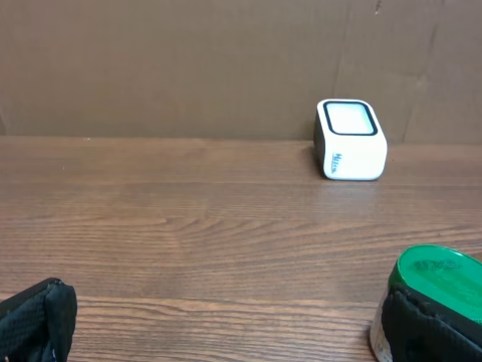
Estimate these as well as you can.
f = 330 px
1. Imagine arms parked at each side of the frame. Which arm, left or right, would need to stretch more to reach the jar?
left
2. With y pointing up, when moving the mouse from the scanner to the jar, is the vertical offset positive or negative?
negative
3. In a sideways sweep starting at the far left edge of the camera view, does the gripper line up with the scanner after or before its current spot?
after
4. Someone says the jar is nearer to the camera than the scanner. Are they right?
yes
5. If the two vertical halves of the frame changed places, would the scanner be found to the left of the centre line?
yes
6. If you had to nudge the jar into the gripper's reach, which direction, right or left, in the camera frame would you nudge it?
left
